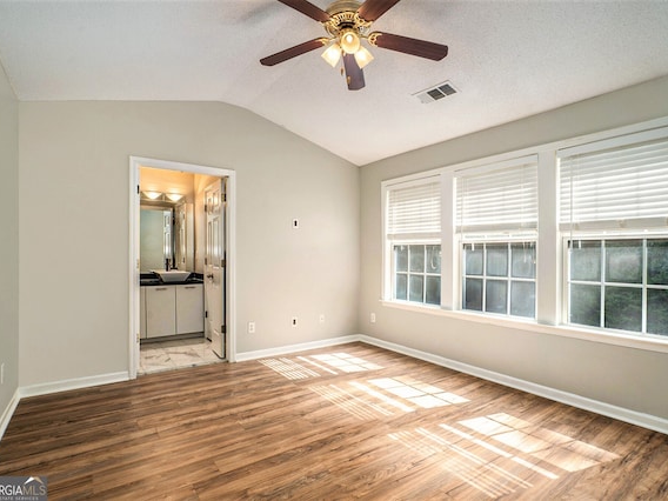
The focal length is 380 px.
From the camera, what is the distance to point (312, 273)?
5126mm

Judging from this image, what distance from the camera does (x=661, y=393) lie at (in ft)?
8.66

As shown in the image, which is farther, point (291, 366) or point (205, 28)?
point (291, 366)

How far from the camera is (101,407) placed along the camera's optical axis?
10.6 feet

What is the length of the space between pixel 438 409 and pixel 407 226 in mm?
2383

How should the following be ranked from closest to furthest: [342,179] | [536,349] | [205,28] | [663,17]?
[663,17] → [205,28] → [536,349] → [342,179]

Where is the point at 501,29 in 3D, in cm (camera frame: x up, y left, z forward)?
(152, -116, 255)

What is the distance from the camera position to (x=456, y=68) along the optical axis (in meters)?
3.03

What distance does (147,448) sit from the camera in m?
2.55

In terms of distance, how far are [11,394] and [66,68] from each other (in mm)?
2612

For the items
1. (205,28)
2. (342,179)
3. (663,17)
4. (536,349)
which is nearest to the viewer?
(663,17)

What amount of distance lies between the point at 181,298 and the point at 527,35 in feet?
16.8

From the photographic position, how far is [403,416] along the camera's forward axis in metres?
2.98

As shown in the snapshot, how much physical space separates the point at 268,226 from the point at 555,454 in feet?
12.0

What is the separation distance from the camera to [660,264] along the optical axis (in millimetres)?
2722

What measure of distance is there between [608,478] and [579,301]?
148 centimetres

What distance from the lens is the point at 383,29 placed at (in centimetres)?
280

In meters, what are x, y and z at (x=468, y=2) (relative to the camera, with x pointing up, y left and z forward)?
(1.59, -0.87, 2.38)

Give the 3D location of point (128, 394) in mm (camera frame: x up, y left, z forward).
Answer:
(-1318, 1871, 3511)

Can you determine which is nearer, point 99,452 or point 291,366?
point 99,452

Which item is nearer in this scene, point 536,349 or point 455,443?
point 455,443

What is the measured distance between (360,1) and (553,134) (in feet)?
6.96

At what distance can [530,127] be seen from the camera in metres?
3.46
